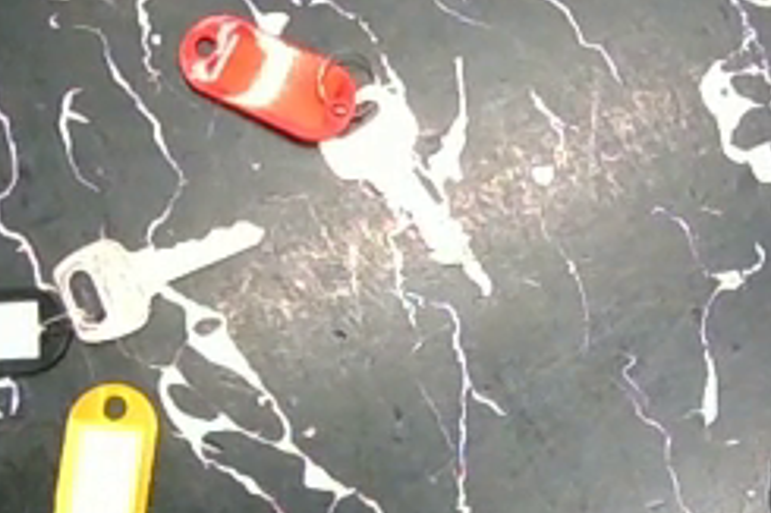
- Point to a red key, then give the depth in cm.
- (x=269, y=73), 32 cm
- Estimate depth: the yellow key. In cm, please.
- 30 cm.
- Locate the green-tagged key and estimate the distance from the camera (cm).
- No green-tagged key in view.
